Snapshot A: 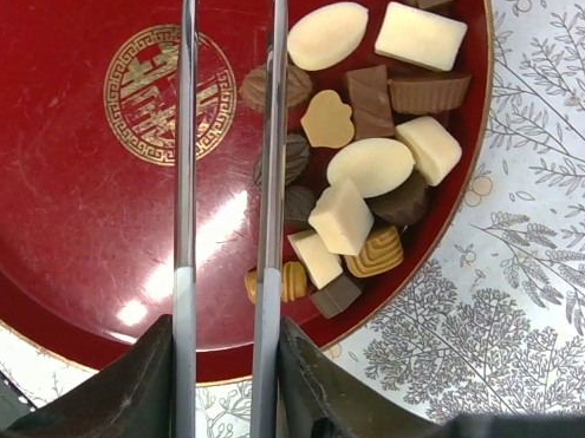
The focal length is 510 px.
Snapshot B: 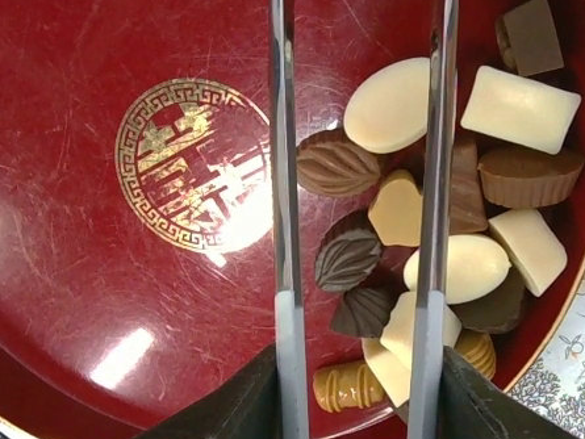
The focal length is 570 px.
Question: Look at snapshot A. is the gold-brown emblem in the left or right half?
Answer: left

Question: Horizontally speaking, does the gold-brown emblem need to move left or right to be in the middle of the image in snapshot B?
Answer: right

